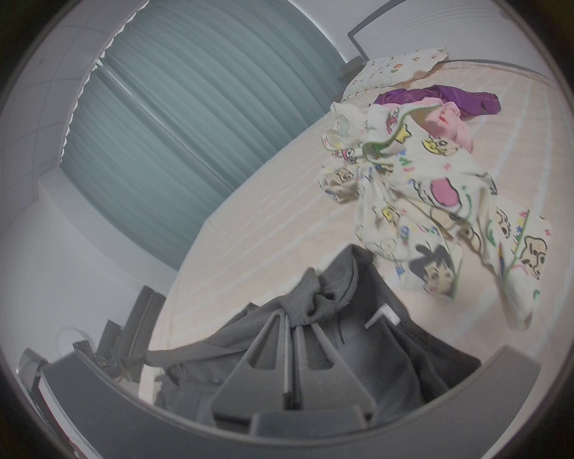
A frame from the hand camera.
How much farther from the viewer is the surface at (313,111) than the surface at (360,139)?
A. 1039 mm
B. 1881 mm
A
What's nearer the camera in this picture, the surface at (234,290) or the surface at (259,129)?
A. the surface at (234,290)
B. the surface at (259,129)
A
Who is nearer to the camera, the surface at (357,318) or the surface at (302,107)?
A. the surface at (357,318)
B. the surface at (302,107)
A
What distance separates the surface at (300,88) from the camera?
A. 1094 mm
B. 404 mm
C. 665 mm
D. 1801 mm
A
